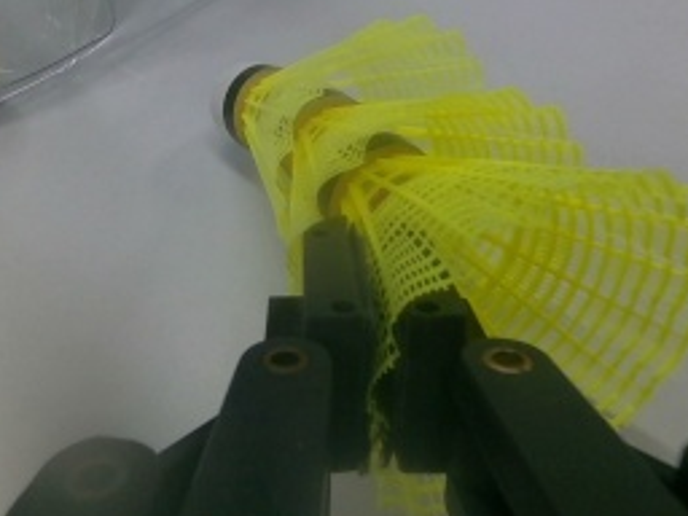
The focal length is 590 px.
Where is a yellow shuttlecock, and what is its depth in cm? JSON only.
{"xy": [576, 251], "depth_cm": 11.5}
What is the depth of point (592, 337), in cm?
11.5
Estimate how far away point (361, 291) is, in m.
0.081
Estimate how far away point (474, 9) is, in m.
0.217
